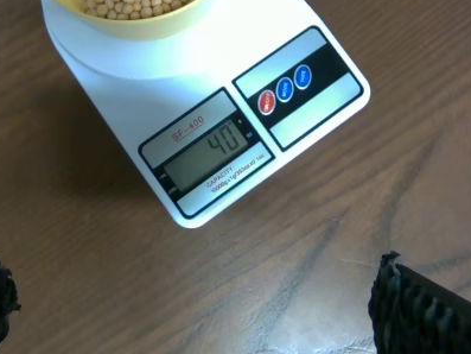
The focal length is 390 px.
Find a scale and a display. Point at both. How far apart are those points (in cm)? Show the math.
Scale: pixel (220, 96), depth ≈ 24.3 cm
Display: pixel (222, 144), depth ≈ 24.0 cm
Gap across the image ≈ 3.0 cm
Depth gap = 24.3 - 24.0 = 0.3 cm
Distance = sqrt(gap across the image^2 + depth gap^2) = sqrt(3.0^2 + 0.3^2) = 3.0 cm
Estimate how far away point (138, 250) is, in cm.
24.8
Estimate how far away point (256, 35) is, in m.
0.248
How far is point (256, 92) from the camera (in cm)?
24.4
